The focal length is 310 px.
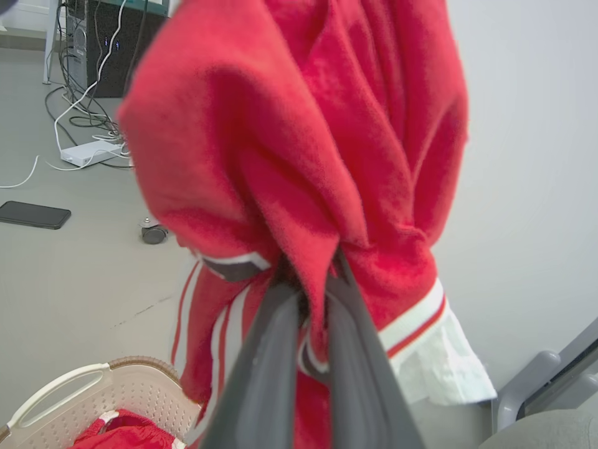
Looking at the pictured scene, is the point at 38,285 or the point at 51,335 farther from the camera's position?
the point at 38,285

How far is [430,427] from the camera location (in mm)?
640

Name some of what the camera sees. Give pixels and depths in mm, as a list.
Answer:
- cream basket [106,380]: 423 mm

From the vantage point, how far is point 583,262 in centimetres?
49.7

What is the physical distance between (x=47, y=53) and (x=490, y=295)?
7.514 ft

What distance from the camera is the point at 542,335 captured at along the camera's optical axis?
0.570 m

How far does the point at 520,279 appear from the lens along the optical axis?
0.561m

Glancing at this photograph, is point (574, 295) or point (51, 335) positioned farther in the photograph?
point (51, 335)

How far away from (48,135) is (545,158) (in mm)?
1589

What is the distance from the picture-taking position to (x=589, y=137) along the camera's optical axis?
44.2 cm

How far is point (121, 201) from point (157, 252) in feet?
0.895

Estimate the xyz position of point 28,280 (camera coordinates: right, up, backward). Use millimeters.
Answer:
(-589, -121, -671)

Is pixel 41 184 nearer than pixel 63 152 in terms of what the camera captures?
Yes

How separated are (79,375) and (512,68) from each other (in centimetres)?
77.5

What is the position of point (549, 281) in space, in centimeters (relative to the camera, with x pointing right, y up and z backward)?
(46.9, -10.7, -53.5)

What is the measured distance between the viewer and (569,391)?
1.862 ft

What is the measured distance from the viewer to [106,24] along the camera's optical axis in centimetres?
148.4

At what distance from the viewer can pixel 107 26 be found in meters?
1.489
